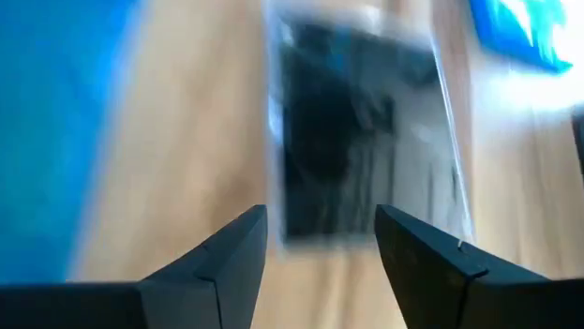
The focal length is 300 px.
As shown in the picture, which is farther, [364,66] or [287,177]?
[364,66]

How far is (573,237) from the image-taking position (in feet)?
0.729

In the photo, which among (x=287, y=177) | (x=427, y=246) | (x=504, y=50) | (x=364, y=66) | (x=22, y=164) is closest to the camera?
(x=427, y=246)

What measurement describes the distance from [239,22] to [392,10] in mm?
118

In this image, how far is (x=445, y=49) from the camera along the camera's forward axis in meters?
0.229

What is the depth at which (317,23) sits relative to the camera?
0.617ft

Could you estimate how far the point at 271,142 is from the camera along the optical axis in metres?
0.154

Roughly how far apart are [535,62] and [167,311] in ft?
1.146

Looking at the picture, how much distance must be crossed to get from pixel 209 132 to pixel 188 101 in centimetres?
1.8

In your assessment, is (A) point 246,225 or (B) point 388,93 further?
(B) point 388,93

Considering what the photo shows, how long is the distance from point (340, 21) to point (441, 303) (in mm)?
179

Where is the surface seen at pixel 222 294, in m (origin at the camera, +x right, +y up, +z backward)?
(-0.014, -0.027, -0.062)

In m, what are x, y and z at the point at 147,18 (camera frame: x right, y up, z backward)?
(-0.071, 0.072, -0.149)

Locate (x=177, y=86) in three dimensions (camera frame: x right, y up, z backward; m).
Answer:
(-0.054, 0.037, -0.145)

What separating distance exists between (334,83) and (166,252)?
0.126 m

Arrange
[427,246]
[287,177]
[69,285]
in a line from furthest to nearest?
1. [287,177]
2. [427,246]
3. [69,285]

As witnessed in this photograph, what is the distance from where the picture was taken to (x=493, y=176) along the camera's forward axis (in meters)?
0.209

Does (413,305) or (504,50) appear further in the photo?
(504,50)

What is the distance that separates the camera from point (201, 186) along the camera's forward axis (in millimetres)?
136

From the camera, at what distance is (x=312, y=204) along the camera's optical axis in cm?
15.3

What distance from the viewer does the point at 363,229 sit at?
0.524ft

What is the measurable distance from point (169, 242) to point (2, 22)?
0.368 ft

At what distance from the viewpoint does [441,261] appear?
0.214 ft
